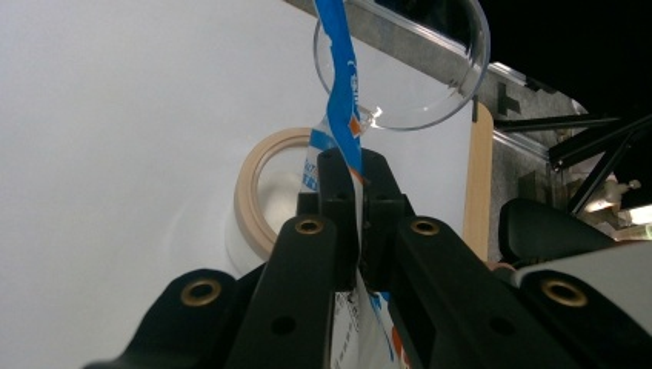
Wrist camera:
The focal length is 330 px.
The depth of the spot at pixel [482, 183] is 35.4 cm.
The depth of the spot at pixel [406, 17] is 15.8 cm.
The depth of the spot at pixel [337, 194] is 9.0 cm.
